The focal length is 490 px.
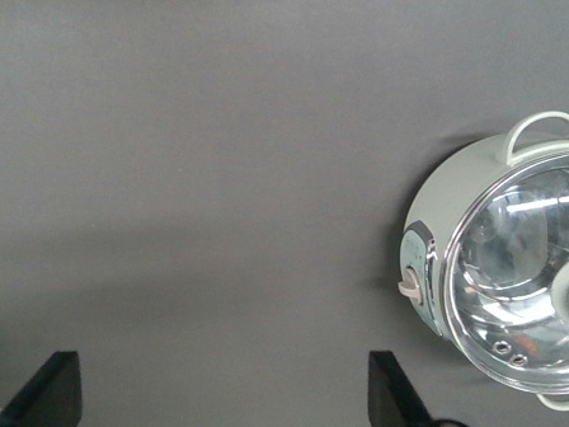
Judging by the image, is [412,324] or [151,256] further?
[412,324]

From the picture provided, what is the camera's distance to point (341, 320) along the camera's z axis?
619 mm

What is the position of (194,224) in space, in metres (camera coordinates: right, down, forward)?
(-0.106, 0.013, 0.572)

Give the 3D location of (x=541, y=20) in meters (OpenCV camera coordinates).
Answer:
(0.275, -0.207, 0.538)

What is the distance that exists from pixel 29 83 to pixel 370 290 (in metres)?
0.461

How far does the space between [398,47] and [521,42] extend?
13.4 centimetres

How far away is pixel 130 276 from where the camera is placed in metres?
0.585

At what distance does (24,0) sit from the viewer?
49.3 cm

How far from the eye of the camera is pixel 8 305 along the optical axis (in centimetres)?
58.5

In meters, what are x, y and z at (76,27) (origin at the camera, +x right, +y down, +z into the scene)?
(-0.223, -0.200, 0.504)

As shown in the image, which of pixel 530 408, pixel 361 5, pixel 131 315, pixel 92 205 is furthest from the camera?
pixel 530 408

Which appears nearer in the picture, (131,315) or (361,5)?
(361,5)

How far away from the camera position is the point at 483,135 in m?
0.569

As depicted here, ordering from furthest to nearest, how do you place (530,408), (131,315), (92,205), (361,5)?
(530,408) > (131,315) > (92,205) > (361,5)

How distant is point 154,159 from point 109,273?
5.99 inches

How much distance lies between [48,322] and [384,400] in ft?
1.859

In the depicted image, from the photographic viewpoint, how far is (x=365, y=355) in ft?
2.081

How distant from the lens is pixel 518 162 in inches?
18.46

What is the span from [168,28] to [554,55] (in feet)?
1.380

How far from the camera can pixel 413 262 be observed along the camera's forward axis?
53.4 centimetres

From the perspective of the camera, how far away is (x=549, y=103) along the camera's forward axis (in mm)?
564

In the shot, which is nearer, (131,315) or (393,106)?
(393,106)

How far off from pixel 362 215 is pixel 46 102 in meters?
0.382
